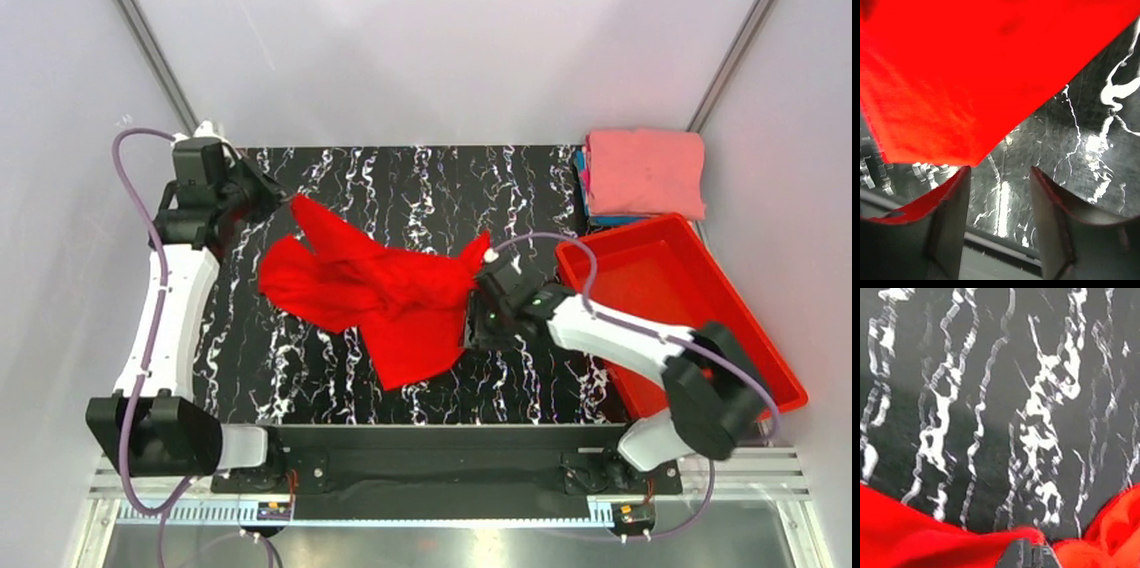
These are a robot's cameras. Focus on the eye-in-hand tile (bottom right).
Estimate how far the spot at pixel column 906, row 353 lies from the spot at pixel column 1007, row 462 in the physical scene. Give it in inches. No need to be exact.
5 inches.
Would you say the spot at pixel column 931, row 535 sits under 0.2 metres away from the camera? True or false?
False.
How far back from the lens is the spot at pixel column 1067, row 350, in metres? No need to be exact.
0.54 metres.
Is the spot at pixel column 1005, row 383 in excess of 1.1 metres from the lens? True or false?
False.
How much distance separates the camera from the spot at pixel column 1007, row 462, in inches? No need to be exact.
19 inches.
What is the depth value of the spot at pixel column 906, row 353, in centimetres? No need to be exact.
44 centimetres.
